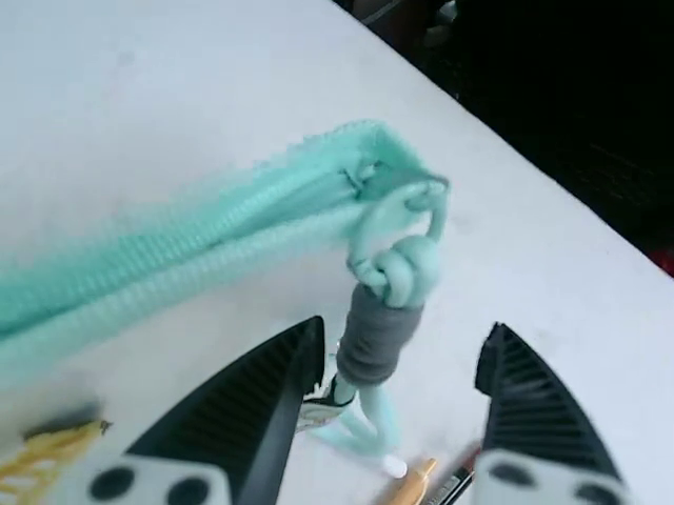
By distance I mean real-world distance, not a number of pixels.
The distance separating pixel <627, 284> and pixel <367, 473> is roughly 0.247 m.
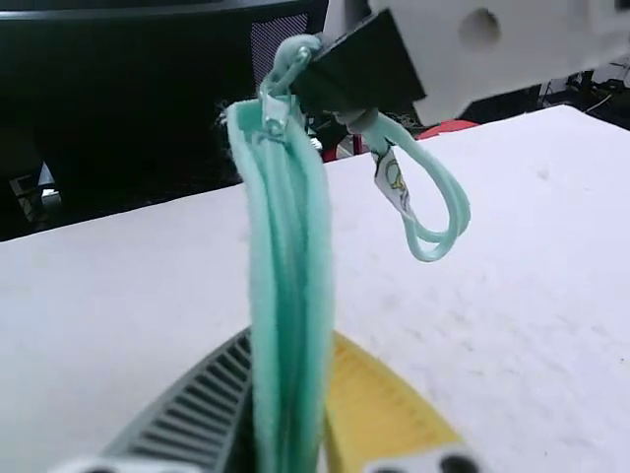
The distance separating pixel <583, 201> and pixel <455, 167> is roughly 0.147 m.
